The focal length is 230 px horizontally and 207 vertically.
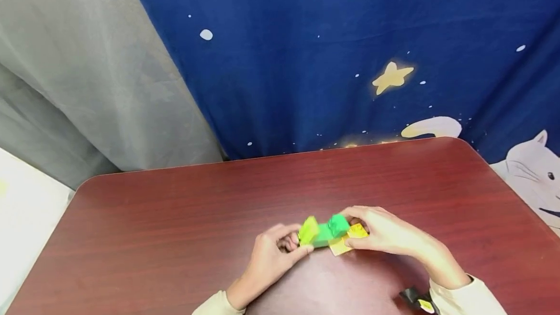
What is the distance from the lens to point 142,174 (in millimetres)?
587

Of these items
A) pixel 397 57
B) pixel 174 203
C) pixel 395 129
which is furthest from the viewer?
pixel 395 129

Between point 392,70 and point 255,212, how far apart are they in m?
0.412

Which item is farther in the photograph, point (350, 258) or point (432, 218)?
point (432, 218)

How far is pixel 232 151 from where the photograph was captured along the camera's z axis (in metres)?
0.570

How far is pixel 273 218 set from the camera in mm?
475

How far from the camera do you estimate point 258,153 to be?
0.588 meters

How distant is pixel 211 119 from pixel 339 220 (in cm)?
33.2

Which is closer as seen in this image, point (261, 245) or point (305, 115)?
point (261, 245)

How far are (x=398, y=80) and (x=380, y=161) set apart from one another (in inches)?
8.31

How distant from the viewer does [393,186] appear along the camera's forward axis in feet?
1.662

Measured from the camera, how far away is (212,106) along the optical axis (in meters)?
0.446

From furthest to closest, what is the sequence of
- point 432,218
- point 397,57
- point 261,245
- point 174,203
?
point 174,203
point 432,218
point 397,57
point 261,245

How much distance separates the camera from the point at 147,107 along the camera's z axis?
0.429 m

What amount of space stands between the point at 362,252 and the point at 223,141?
389 millimetres

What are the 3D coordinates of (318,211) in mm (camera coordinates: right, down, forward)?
(81, 128, 484)

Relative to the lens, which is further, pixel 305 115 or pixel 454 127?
pixel 454 127

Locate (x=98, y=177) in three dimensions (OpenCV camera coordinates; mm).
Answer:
(-478, 58, 586)

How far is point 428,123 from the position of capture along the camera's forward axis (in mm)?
560

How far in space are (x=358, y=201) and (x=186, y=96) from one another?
41.9 cm

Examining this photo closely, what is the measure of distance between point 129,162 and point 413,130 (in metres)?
0.728

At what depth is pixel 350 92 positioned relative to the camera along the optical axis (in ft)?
1.459

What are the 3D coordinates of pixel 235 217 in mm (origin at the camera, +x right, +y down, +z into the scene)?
(-94, 140, 478)
